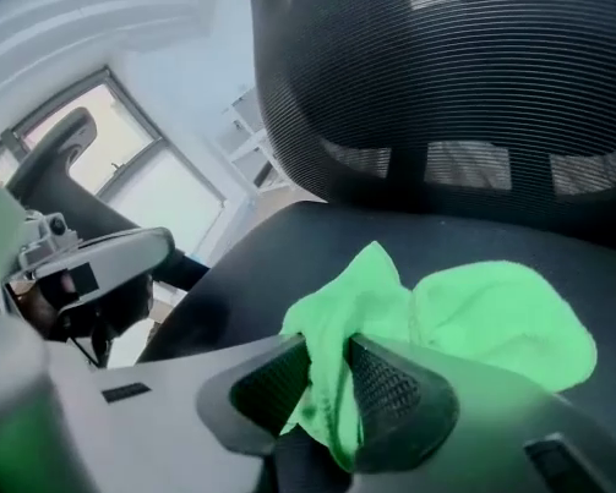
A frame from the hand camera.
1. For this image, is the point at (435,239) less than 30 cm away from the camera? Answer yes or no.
Yes
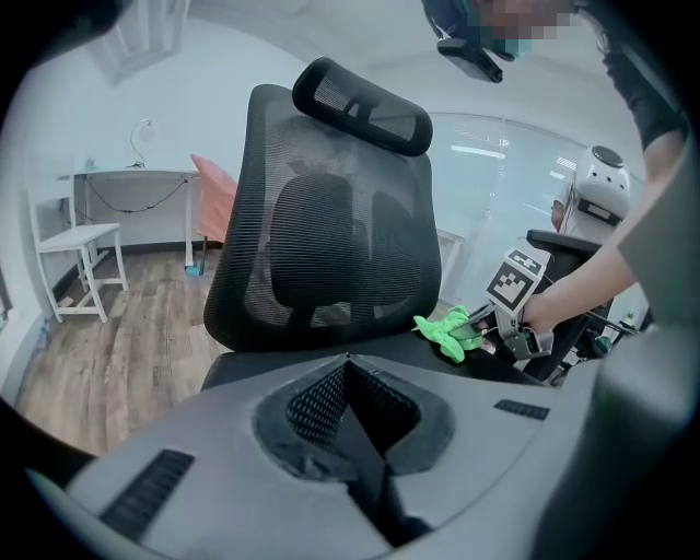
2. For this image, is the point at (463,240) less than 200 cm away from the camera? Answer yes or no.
Yes
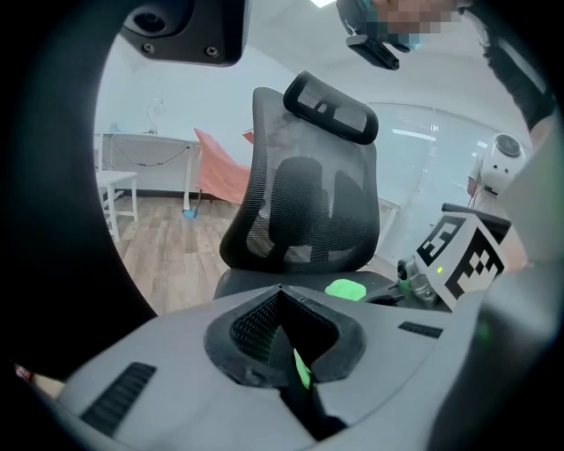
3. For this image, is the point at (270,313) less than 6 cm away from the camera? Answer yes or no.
No
